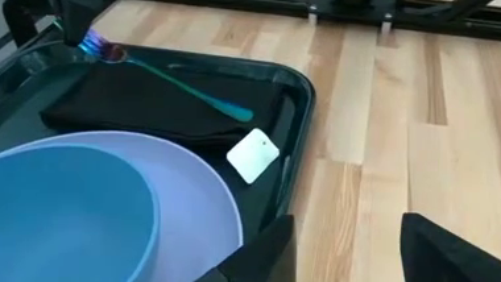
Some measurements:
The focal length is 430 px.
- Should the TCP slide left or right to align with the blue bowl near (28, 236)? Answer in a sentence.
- To center on the blue bowl near (28, 236), the arm must translate left.
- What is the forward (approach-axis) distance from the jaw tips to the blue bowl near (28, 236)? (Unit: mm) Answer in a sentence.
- For the fingertips to be even with the blue bowl near (28, 236), the arm must advance 166 millimetres.
